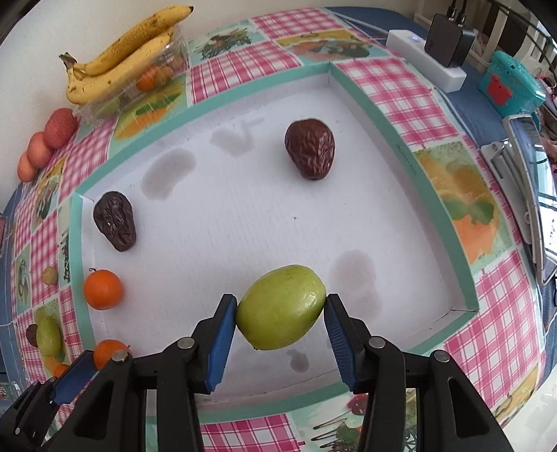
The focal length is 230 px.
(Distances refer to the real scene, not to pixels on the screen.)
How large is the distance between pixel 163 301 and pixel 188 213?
0.233ft

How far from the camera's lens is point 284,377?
0.126 m

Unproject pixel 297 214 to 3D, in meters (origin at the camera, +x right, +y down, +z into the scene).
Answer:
(0.013, -0.008, 0.156)

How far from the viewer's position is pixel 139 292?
0.156m

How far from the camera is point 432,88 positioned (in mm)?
177

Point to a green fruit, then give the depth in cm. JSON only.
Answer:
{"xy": [281, 307], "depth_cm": 10.2}

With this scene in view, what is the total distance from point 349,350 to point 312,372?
73 millimetres

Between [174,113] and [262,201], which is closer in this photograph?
[262,201]

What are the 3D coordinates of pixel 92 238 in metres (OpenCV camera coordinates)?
(-0.194, 0.009, 0.180)

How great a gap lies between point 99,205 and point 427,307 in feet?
0.874

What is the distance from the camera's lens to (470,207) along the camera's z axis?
14.2 cm

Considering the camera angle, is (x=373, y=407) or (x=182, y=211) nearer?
(x=373, y=407)

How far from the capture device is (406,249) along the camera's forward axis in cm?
13.9

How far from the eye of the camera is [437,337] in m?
0.103

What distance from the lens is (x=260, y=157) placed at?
6.87 inches

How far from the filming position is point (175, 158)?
7.42 inches

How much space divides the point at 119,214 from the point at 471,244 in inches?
11.29

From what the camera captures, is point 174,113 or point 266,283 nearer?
point 266,283
